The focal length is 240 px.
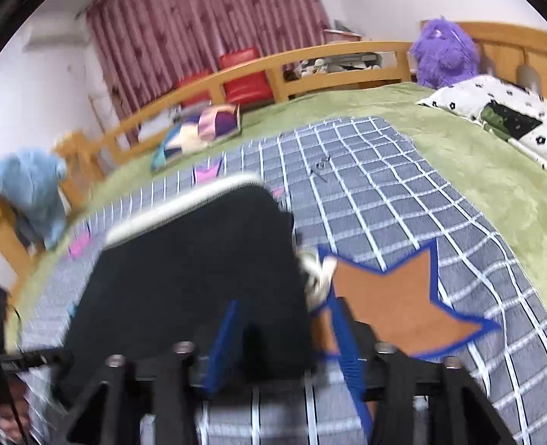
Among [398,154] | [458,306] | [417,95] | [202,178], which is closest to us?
[458,306]

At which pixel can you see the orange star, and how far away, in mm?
(395, 306), 171 mm

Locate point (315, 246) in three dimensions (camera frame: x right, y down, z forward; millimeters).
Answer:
(47, 27, 261)

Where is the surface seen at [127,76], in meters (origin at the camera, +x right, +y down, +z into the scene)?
(-1.575, -1.600, 1.821)

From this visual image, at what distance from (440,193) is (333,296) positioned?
20.7 cm

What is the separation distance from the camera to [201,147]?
2.502ft

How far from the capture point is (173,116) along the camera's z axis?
1853 mm

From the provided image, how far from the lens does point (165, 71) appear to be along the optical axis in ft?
6.14

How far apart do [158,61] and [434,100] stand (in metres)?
2.42

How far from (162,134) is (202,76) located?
51.76 inches

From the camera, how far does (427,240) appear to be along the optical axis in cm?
21.1

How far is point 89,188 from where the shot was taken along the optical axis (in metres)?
1.09

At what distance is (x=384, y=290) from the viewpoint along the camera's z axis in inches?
7.36

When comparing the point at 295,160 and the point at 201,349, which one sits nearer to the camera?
the point at 201,349

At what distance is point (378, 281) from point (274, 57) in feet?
3.40

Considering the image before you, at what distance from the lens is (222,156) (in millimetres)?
537

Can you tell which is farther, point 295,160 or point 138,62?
point 138,62

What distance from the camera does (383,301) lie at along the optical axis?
7.04 inches
